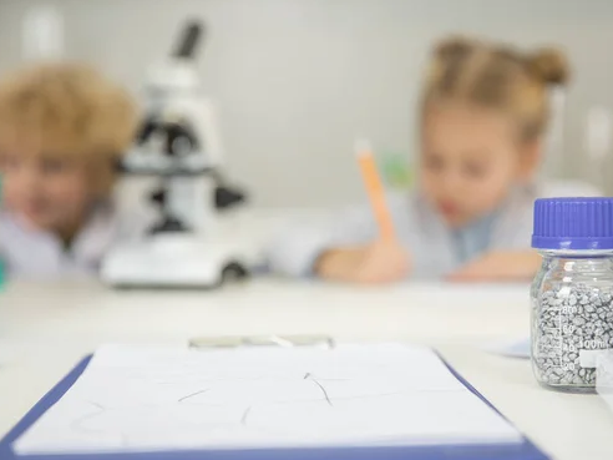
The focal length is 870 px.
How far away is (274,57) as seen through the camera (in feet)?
6.69

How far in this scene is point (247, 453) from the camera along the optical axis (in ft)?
1.41

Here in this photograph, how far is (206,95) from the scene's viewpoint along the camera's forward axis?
204 cm

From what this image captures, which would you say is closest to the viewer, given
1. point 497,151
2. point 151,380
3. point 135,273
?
point 151,380

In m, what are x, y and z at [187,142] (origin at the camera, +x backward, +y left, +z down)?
(-1.33, 0.18, -0.13)

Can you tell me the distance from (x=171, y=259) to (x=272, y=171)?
76 cm

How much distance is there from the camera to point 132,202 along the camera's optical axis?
2015 mm

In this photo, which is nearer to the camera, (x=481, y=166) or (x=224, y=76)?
(x=481, y=166)

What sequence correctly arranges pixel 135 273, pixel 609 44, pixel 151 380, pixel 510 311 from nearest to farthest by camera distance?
pixel 151 380 < pixel 510 311 < pixel 135 273 < pixel 609 44

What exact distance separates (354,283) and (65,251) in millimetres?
726

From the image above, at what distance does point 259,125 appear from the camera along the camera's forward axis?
204 cm

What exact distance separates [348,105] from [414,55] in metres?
0.19

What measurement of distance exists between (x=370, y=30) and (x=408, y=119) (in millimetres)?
224

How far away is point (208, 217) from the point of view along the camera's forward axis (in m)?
1.42

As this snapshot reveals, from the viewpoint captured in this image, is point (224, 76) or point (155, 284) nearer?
point (155, 284)

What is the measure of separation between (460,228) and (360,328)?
90 cm

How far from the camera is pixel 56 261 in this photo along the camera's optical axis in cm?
179

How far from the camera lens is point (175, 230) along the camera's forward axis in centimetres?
135

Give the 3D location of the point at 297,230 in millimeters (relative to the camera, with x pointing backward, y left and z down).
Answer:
(-1580, 17, 0)

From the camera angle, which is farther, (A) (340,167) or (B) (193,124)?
(A) (340,167)

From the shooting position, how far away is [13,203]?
1751 millimetres

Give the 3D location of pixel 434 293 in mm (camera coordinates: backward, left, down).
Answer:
(-1196, -176, 88)

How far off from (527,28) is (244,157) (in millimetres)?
723
